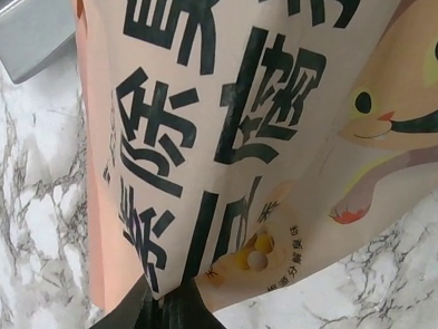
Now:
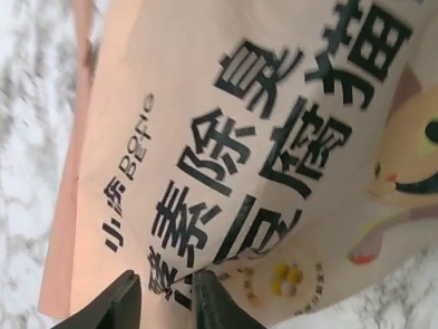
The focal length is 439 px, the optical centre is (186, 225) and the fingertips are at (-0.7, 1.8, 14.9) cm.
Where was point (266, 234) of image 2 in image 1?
[239, 229]
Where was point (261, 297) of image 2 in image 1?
[223, 273]
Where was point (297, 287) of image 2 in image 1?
[268, 257]
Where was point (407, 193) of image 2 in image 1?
[406, 133]
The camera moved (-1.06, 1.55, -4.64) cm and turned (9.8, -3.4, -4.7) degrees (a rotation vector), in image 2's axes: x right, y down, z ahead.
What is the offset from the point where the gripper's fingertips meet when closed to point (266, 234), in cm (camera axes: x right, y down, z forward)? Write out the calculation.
Same point in image 1: (239, 229)
Lens distortion: small
Corrected for the turn = (239, 229) rotated by (-9.8, 3.4, 4.7) degrees = (263, 311)
Disparity in y = 311 − 234 = 77 px
Pixels from centre = 311 − 225 = 86 px
Depth = (focal length × move down − pixels from centre × move ahead) ÷ disparity = (439 × 1.55 − 86 × (-4.64)) ÷ 77 = (680.45 − (-399.04)) ÷ 77 = 1079.49 ÷ 77 = 14.0 cm
Right of the camera = (x − centre x) × depth ÷ focal length = (266 − 186) × 14.0 ÷ 439 = 2.6 cm
Down from the camera = (y − centre y) × depth ÷ focal length = (234 − 225) × 14.0 ÷ 439 = 0.3 cm
From the fingertips = (right, down, depth) − fingertips = (2.6, 0.3, 14.0) − (-0.7, 1.8, 14.9) = (3.3, -1.5, -0.9) cm
Would closing now pinch that exact spot? maybe
